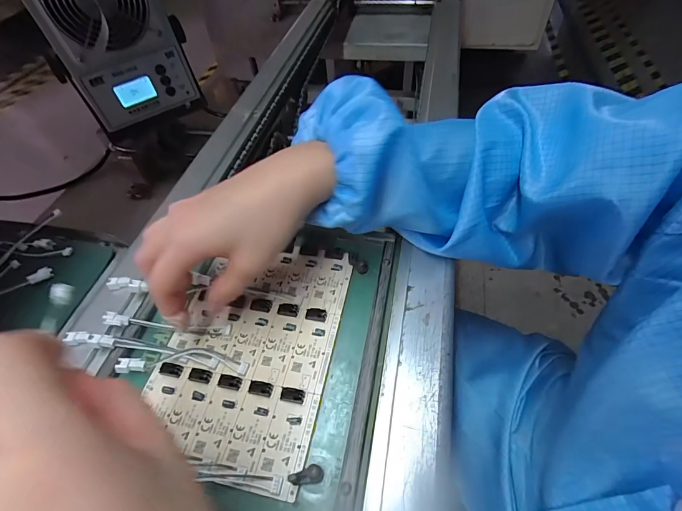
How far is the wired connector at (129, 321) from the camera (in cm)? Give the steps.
Endpoints: (102, 318), (230, 331)
Actual size: about 10.4 cm
Apparent size = sqrt((230 - 102)^2 + (331 - 318)^2) = 129 px
Focal length: about 360 px
Distance = focal length * actual size / apparent size = 360 * 10.4 / 129 = 29.0 cm
